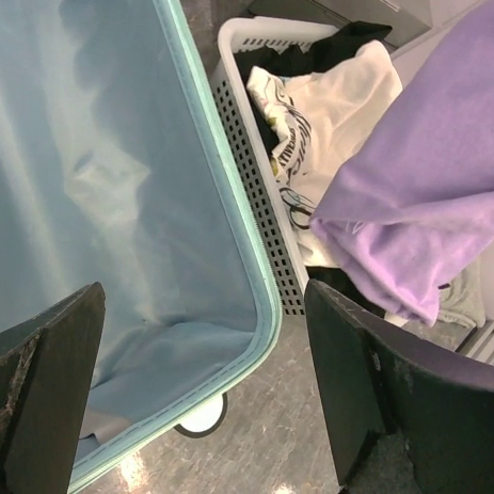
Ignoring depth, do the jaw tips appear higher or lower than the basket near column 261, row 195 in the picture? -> Lower.
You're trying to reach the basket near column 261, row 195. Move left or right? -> Right.
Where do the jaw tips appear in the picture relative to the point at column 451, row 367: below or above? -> Above.
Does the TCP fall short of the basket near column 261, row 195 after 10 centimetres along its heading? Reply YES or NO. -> YES.
